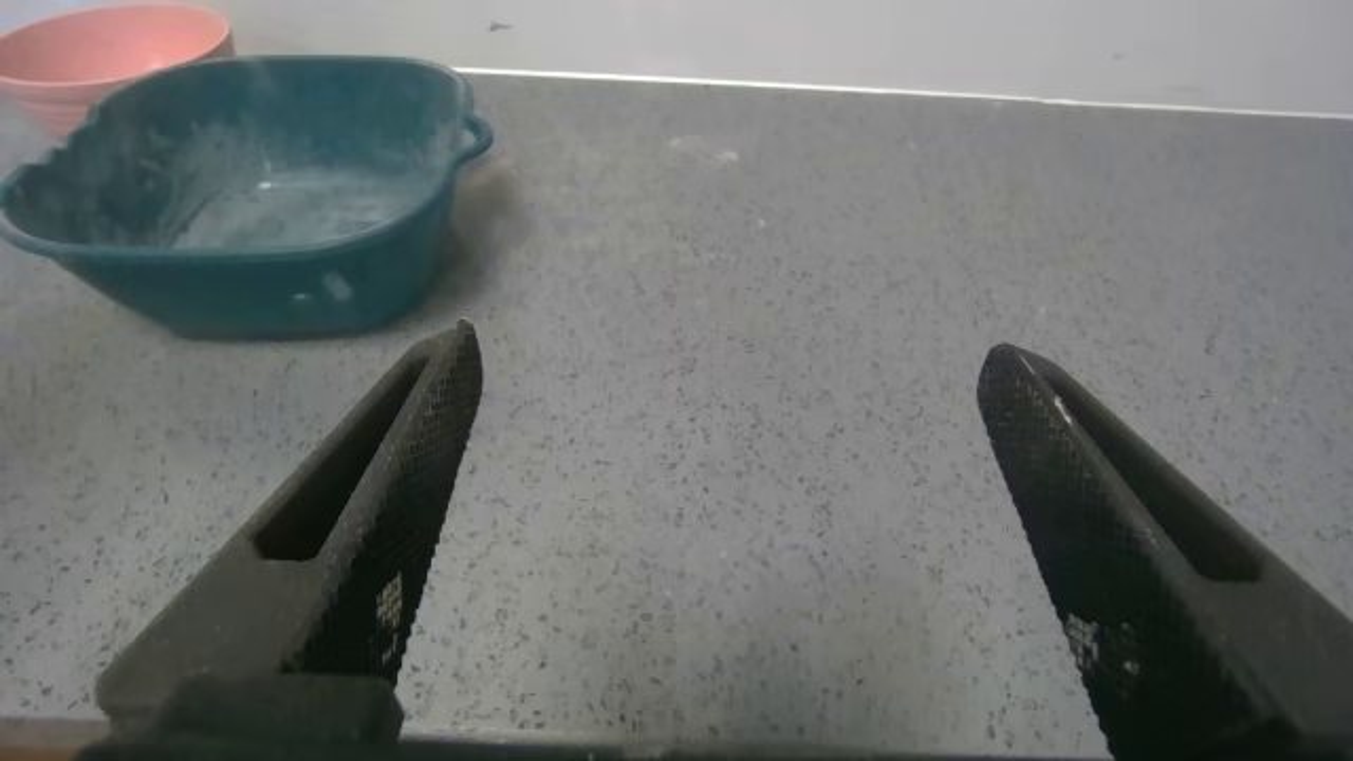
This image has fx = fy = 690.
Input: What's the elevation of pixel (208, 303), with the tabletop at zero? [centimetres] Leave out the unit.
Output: 3.7
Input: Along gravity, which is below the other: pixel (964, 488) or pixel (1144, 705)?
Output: pixel (964, 488)
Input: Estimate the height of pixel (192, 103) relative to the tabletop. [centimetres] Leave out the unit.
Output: 6.8
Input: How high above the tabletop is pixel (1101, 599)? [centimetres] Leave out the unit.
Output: 17.0
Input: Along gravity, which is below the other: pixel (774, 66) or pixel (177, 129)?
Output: pixel (774, 66)
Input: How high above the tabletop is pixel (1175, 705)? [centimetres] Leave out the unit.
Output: 17.4
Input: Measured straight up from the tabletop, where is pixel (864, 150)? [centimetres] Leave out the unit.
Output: 0.0
